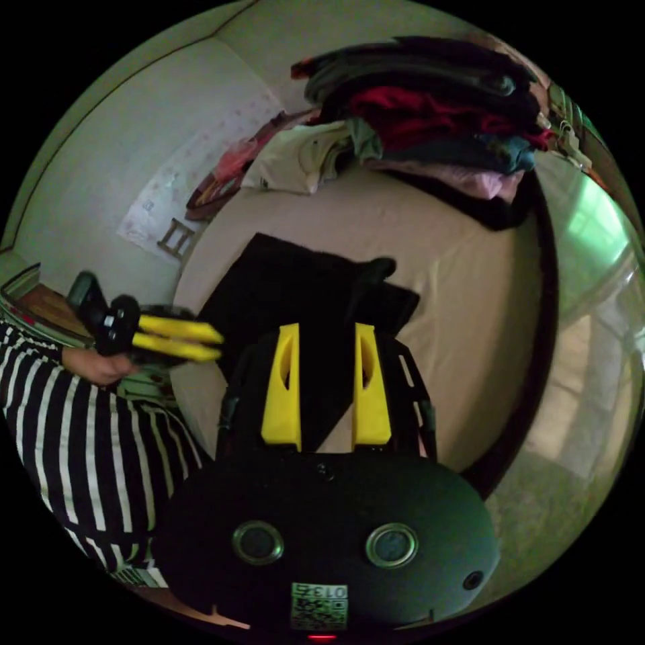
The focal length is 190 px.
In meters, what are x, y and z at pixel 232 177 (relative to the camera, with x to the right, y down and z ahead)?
(-0.933, -1.544, 1.415)

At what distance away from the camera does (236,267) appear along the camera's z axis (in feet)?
1.706

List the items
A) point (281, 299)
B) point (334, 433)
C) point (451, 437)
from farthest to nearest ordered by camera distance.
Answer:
point (281, 299)
point (334, 433)
point (451, 437)

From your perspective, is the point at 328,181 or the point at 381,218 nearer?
the point at 381,218

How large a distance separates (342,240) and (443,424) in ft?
1.248

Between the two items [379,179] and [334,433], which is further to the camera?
[379,179]

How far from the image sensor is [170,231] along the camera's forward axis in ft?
6.071

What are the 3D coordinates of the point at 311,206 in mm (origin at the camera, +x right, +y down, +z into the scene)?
(-39, -348, 470)

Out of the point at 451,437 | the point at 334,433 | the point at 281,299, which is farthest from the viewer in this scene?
the point at 281,299

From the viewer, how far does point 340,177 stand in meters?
0.464

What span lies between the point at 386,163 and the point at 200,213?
2492mm

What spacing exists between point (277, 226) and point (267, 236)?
4.5 centimetres

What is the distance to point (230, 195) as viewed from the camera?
125.6 centimetres

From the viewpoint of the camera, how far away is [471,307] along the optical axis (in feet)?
0.771

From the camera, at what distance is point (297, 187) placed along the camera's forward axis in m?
0.514

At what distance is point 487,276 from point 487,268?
1.6 cm

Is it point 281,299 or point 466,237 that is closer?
point 466,237

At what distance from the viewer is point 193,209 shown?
6.057 ft

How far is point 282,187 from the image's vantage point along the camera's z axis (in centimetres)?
56.4

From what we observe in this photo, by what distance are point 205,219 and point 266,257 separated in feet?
7.884

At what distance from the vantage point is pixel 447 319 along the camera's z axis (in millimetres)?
248

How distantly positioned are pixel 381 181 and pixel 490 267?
0.349 meters

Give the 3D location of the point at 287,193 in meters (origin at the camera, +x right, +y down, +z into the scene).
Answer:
(-0.130, -0.477, 0.556)
